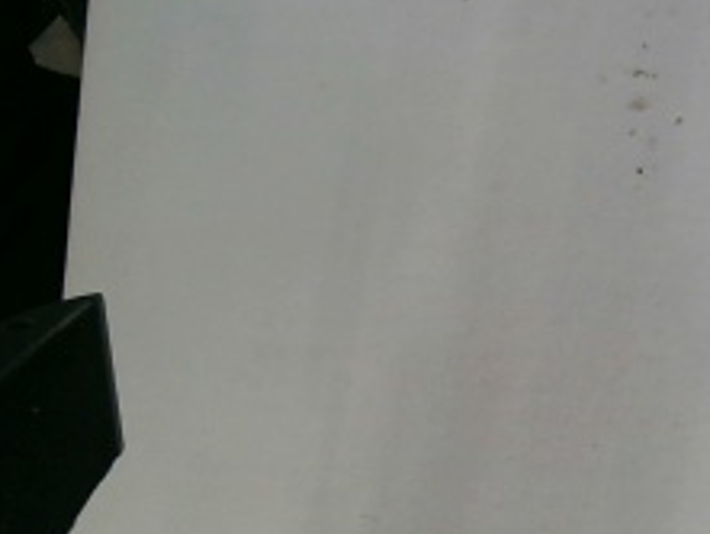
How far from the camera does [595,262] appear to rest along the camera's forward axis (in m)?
0.233

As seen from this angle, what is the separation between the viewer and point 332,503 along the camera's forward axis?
0.235 meters

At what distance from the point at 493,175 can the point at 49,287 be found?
224mm

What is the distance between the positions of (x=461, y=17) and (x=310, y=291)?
0.102 meters

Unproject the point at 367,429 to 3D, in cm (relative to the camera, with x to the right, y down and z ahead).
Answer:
(0.5, 5.5, 23.4)

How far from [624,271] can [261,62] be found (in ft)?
0.457

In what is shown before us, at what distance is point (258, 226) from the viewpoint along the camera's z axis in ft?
0.755

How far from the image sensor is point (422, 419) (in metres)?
0.234

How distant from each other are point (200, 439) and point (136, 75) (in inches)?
4.72

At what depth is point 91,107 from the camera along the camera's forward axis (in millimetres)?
227

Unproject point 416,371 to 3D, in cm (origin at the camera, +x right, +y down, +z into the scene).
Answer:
(2.1, 3.5, 23.3)

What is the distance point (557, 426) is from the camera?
0.772ft

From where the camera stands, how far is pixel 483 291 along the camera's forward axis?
9.16 inches

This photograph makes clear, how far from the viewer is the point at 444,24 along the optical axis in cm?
22.8

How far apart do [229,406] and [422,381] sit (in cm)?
6.5

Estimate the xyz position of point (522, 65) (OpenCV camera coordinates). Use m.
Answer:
(0.055, -0.066, 0.229)

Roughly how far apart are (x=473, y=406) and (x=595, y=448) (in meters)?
0.046

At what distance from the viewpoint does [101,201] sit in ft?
0.751
